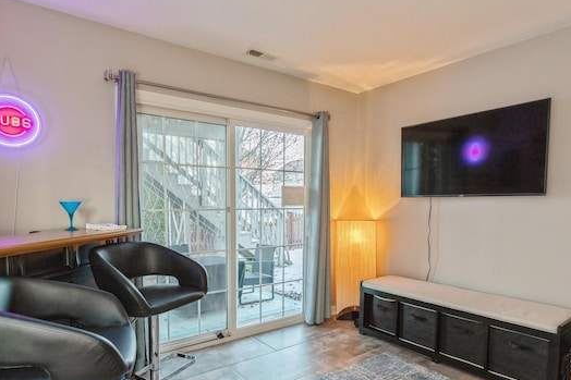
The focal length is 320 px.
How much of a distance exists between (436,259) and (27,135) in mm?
3512

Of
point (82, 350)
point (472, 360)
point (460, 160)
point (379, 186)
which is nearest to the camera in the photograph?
point (82, 350)

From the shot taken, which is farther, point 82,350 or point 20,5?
point 20,5

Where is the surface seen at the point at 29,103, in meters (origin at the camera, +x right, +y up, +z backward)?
(-1.68, 0.56, -2.05)

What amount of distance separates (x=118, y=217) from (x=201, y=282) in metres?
0.88

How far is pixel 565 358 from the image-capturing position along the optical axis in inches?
82.3

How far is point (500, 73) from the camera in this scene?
2.77 metres

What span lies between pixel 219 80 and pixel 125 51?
0.78 metres

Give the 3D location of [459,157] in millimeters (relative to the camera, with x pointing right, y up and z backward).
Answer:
(1571, 298, -2946)

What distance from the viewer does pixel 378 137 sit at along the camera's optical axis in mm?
3733

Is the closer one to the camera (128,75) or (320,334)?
(128,75)

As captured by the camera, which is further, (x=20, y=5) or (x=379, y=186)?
(x=379, y=186)

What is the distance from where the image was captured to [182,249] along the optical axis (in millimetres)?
2788

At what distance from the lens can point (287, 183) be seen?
3425 millimetres

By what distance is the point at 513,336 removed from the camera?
2.28 m

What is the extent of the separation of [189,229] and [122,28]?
1675 millimetres

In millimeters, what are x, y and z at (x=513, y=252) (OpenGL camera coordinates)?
(1874, -509, -2699)

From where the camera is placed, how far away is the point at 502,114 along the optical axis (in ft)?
8.77

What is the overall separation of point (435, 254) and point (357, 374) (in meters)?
1.41

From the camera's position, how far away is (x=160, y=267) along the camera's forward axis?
2.07 m

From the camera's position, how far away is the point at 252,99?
306cm

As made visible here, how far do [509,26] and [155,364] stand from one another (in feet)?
11.0

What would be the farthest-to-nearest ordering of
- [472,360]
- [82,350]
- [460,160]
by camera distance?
[460,160], [472,360], [82,350]
